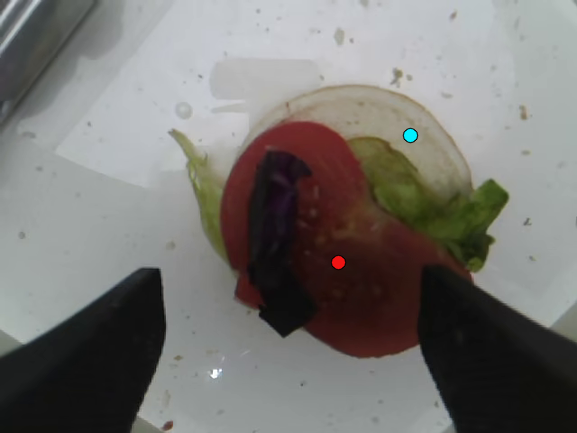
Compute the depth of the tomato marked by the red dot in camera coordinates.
14.2 centimeters
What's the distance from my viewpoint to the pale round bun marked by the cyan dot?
14.7 centimeters
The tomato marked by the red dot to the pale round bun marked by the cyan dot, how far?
4.8 centimeters
